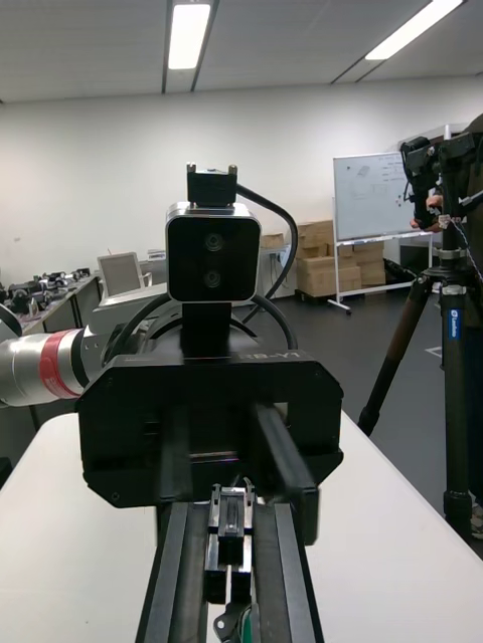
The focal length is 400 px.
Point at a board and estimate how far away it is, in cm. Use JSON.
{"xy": [369, 195], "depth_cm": 425.1}
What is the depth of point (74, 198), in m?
4.58
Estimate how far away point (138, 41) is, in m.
3.47
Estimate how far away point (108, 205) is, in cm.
466.2
